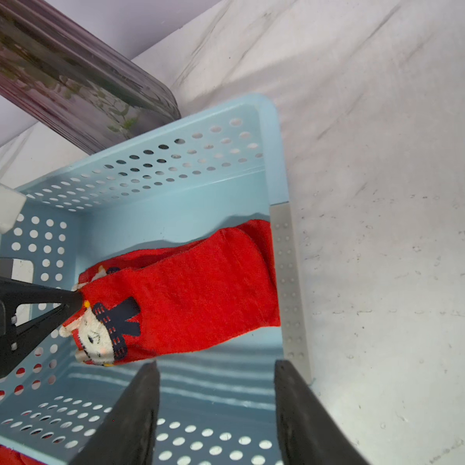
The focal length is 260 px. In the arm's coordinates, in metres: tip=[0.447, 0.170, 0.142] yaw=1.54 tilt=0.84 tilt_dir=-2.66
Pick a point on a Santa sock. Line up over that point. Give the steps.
Santa sock: pixel (167, 301)
Where the gripper would land: (291, 335)
Offset right in the image ≈ -0.109 m
Offset up in the image ≈ 0.022 m
Image right, in the arm's axes = (cos(yaw), sin(yaw)) = (cos(1.54), sin(1.54)) = (0.031, 1.000)
Image up, in the arm's axes = (-sin(yaw), cos(yaw)) = (-1.000, 0.031)
Move = offset right * image right + offset up * image up = -0.109 * (0.031, 1.000) + 0.022 * (-1.000, 0.031) = (-0.025, -0.108) m
Target = tip + move = (0.447, 0.170) + (-0.025, -0.108) = (0.422, 0.062) m
Length of the move = sqrt((-0.025)^2 + (-0.108)^2) = 0.111 m
Lined up already (within 0.02 m)? 0.111 >= 0.02, so no
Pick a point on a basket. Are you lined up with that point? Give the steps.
Basket: pixel (193, 178)
Where the gripper would land: (291, 335)
Offset right in the image ≈ -0.079 m
Offset up in the image ≈ 0.129 m
Image right, in the arm's axes = (cos(yaw), sin(yaw)) = (cos(1.54), sin(1.54)) = (0.031, 1.000)
Image up, in the arm's axes = (-sin(yaw), cos(yaw)) = (-1.000, 0.031)
Move = offset right * image right + offset up * image up = -0.079 * (0.031, 1.000) + 0.129 * (-1.000, 0.031) = (-0.131, -0.075) m
Target = tip + move = (0.447, 0.170) + (-0.131, -0.075) = (0.316, 0.095) m
Length of the move = sqrt((-0.131)^2 + (-0.075)^2) = 0.151 m
Lined up (within 0.02 m)? 0.151 >= 0.02, so no
